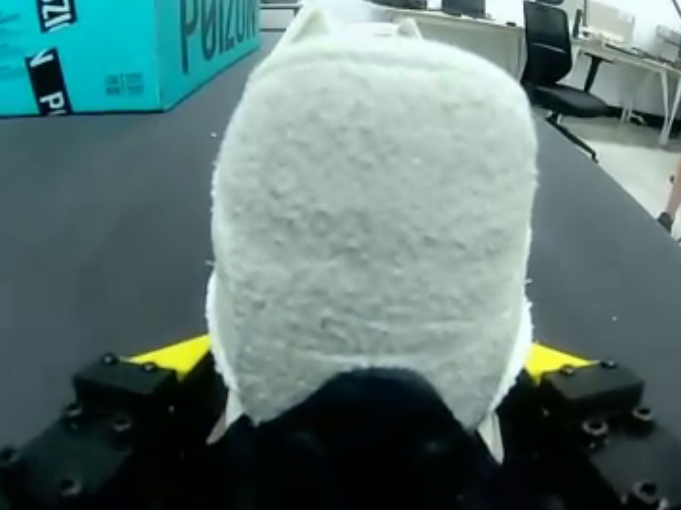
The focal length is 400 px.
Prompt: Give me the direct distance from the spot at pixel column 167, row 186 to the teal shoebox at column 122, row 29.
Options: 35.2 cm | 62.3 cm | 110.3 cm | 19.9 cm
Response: 19.9 cm

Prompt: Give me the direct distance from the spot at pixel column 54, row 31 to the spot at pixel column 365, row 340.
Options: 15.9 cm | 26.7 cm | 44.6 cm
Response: 44.6 cm

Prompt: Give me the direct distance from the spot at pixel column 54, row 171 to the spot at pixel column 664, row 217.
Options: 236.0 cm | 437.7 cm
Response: 236.0 cm

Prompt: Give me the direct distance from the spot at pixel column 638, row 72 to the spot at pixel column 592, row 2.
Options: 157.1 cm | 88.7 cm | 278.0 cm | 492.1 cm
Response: 88.7 cm

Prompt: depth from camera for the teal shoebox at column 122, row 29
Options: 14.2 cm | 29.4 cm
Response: 29.4 cm

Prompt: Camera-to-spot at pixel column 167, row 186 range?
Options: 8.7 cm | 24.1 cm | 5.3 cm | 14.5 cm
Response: 24.1 cm

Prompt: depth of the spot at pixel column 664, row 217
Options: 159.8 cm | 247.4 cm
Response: 159.8 cm

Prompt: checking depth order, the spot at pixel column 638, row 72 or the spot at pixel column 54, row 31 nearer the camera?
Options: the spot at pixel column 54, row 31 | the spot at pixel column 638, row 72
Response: the spot at pixel column 54, row 31

